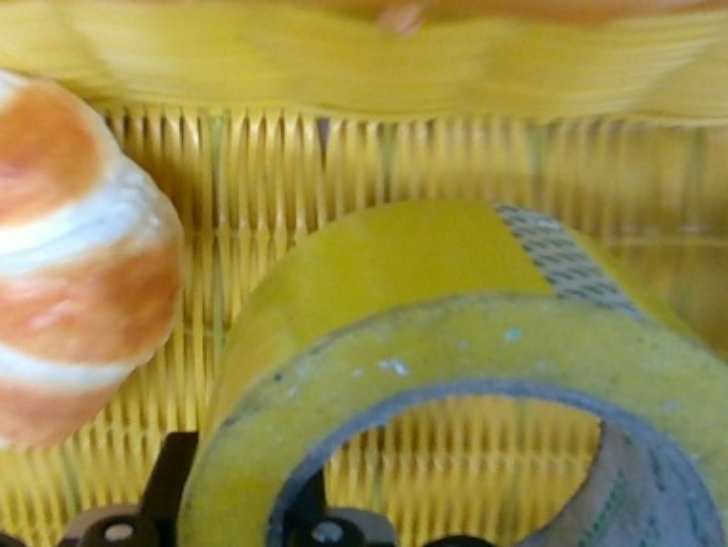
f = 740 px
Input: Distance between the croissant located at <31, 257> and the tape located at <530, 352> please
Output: ~10.7 cm
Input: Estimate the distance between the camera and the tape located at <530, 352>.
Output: ~11.4 cm
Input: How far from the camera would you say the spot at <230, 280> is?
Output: ~20.9 cm
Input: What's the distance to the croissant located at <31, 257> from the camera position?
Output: ~15.5 cm
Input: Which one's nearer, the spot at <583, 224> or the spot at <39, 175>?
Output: the spot at <39, 175>
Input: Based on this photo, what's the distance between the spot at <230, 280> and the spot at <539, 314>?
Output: ~11.7 cm
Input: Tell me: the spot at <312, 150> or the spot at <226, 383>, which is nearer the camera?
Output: the spot at <226, 383>
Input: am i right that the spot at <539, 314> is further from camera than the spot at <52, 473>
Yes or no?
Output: no
